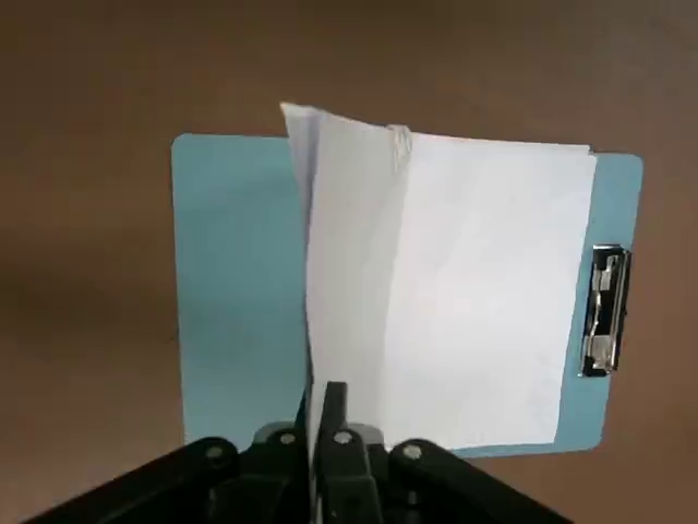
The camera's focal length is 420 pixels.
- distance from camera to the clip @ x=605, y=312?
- Close to 30.3 centimeters.
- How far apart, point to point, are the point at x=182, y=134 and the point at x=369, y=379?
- 19.2 centimeters or so.
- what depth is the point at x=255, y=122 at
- 25.1 centimeters from the camera.
